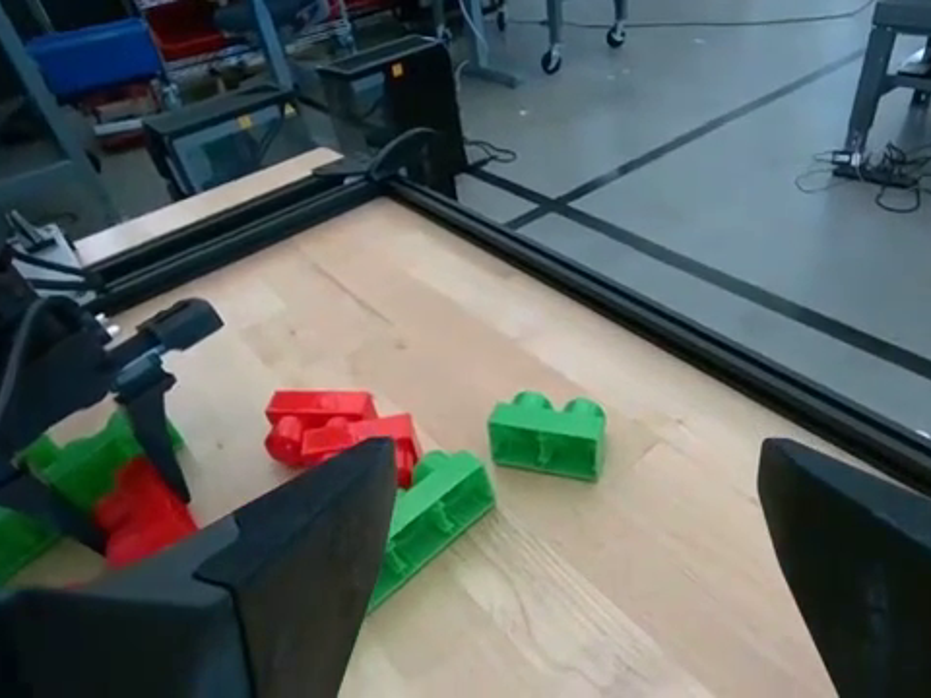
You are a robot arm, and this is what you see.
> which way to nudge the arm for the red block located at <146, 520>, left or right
left
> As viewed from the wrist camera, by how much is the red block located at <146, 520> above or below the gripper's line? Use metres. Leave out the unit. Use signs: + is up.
-0.144
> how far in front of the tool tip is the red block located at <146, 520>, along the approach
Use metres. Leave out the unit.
0.181
